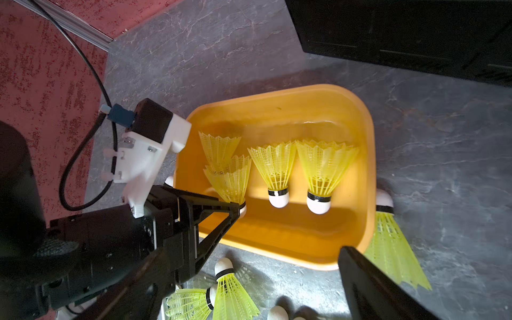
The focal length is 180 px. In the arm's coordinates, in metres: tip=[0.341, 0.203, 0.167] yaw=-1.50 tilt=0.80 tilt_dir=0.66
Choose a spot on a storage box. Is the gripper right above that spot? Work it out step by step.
Storage box: pixel (368, 166)
Where the gripper would land: (313, 220)
Gap right in the image ≈ 0.060 m
Gap up in the image ≈ 0.053 m
Image right, in the arm's axes = (cos(yaw), sin(yaw)) = (cos(-1.50), sin(-1.50)) = (0.071, -0.997)
Image up, in the arm's axes = (-sin(yaw), cos(yaw)) = (0.997, 0.071)
Move = gap right × image right + gap up × image up = 0.060 × (0.071, -0.997) + 0.053 × (0.997, 0.071) = (0.057, -0.056) m
Goal = tip + move = (0.341, 0.203) + (0.057, -0.056) = (0.398, 0.147) m
Length of the move = √(0.057² + (-0.056)²) = 0.080 m
Lined up (within 0.02 m)? 0.080 ≥ 0.02, so no
